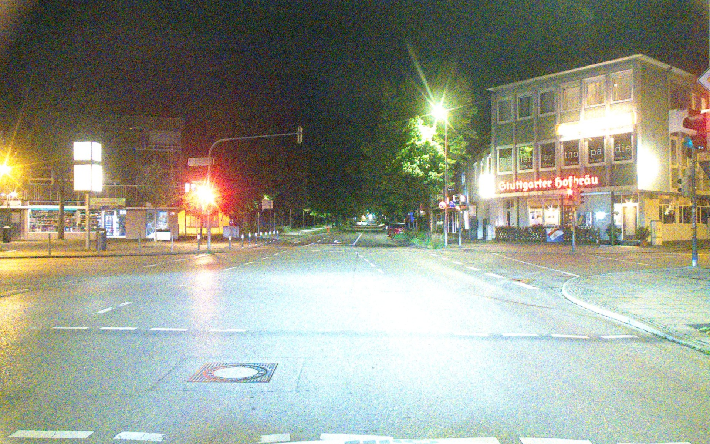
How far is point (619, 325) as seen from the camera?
9157 mm

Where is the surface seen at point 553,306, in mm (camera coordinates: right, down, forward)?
(3665, 1594, 11382)

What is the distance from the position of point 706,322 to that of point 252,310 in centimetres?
715

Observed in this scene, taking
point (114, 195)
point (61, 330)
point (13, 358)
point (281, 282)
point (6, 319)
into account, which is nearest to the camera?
point (13, 358)

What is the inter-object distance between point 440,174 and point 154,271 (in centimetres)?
2359

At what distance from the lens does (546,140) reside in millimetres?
37763

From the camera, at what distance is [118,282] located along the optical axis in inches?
601

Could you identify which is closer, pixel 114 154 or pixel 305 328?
pixel 305 328

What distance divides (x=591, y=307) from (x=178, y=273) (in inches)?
478

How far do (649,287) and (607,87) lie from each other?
24.3m

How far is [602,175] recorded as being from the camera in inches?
1381

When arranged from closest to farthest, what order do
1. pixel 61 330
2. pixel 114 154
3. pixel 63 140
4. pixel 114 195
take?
pixel 61 330
pixel 63 140
pixel 114 154
pixel 114 195

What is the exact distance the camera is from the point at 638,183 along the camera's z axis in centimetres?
3321

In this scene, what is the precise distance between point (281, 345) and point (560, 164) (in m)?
32.8

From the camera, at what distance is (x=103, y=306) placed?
1061cm

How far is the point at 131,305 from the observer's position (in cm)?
1075

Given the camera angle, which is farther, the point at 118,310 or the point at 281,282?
the point at 281,282

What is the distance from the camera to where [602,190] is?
3488 centimetres

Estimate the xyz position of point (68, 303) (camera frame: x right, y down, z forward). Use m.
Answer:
(-5.48, 1.53, 11.20)

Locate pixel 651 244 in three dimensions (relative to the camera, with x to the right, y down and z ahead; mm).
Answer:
(17193, 1468, 35375)

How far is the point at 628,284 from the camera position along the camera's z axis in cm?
1400

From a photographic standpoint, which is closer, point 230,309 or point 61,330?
point 61,330

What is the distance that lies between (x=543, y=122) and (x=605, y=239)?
803cm
